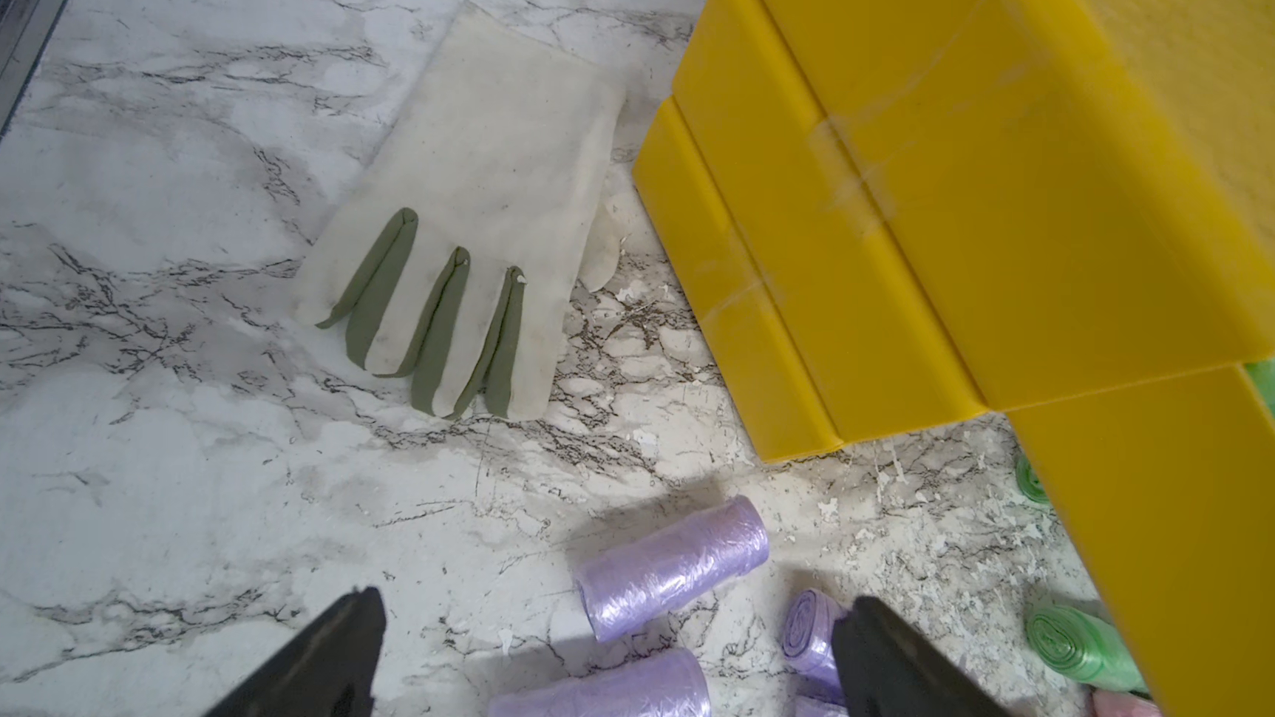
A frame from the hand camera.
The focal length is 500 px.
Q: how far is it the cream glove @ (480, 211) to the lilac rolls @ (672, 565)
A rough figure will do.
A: Roughly 218 millimeters in a straight line.
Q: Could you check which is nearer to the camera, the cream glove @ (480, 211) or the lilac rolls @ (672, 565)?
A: That's the lilac rolls.
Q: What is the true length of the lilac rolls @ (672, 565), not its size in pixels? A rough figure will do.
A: 101 millimeters or so.
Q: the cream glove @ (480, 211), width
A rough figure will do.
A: Somewhere near 141 millimeters.
